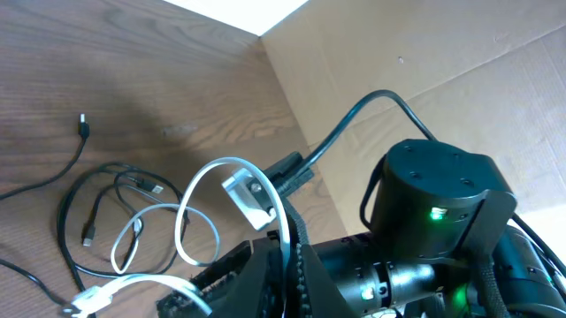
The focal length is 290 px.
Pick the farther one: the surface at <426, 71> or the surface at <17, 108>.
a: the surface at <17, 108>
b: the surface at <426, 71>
b: the surface at <426, 71>
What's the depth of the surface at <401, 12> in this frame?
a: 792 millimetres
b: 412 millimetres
a: 792 millimetres
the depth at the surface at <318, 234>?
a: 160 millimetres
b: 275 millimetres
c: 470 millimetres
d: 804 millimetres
d: 804 millimetres
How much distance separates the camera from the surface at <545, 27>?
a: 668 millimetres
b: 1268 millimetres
a: 668 millimetres
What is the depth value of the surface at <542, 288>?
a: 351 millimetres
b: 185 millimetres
b: 185 millimetres
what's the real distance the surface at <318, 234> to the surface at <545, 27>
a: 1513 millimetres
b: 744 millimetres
b: 744 millimetres
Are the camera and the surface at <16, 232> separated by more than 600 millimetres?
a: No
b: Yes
a: No
